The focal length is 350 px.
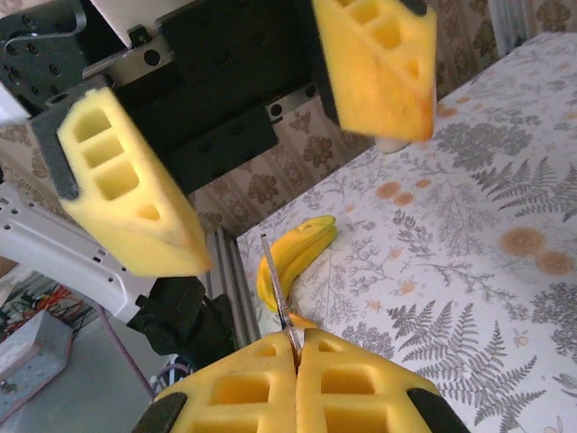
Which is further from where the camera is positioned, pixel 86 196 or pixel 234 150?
pixel 234 150

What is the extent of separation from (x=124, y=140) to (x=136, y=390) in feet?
1.813

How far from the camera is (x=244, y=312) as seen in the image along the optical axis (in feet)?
1.749

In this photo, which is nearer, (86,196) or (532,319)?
(86,196)

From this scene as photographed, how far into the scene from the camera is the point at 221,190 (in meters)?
0.732

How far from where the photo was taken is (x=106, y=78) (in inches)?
5.06

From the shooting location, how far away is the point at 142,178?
0.095 metres

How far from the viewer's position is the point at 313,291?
486 mm

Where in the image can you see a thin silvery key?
(277, 289)

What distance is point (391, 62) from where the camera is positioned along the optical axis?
4.07 inches

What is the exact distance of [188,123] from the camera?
0.492 ft

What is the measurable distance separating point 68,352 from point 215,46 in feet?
2.563

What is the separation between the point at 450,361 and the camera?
0.329 meters

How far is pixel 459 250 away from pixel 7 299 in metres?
1.261

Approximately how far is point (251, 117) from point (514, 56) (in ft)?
2.316

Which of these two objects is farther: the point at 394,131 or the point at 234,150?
the point at 234,150

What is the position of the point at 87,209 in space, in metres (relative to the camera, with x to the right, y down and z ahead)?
(-0.053, -0.002, 0.090)

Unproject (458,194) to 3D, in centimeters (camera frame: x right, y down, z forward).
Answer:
(22.7, -3.0, 47.6)
